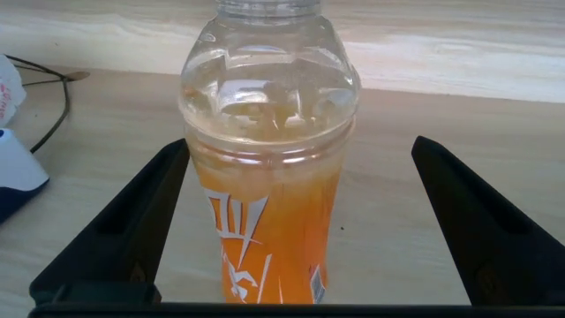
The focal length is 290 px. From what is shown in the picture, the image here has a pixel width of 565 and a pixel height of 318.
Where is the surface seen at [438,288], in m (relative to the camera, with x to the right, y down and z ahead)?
(0.121, 0.099, 0.222)

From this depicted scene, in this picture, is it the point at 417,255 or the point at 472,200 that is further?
the point at 417,255

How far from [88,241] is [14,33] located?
29.10 inches

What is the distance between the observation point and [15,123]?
0.404 m

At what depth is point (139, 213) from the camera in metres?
0.083

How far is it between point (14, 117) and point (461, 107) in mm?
663

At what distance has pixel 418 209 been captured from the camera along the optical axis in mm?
283

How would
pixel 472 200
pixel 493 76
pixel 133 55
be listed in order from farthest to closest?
1. pixel 133 55
2. pixel 493 76
3. pixel 472 200

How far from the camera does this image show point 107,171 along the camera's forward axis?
32.3 centimetres

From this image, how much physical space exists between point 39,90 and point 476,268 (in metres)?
0.636

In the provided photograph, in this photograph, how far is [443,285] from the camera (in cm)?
22.4

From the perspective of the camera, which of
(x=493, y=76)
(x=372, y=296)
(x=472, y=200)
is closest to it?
(x=472, y=200)

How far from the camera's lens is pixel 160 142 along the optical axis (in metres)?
0.364

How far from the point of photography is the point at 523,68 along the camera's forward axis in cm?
43.0

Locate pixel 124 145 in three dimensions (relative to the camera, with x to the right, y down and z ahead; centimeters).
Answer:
(-19.7, -1.8, 36.1)

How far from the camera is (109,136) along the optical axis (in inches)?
14.89

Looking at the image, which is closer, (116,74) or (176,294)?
(176,294)

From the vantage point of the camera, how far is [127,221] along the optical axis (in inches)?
3.17

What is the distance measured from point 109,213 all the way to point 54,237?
0.240 meters

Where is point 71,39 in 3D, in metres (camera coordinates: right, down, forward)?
(-0.406, -0.234, 0.556)

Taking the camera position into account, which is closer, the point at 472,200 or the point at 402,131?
the point at 472,200

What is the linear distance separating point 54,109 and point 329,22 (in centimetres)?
44.0

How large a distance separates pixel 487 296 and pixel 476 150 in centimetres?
33.4
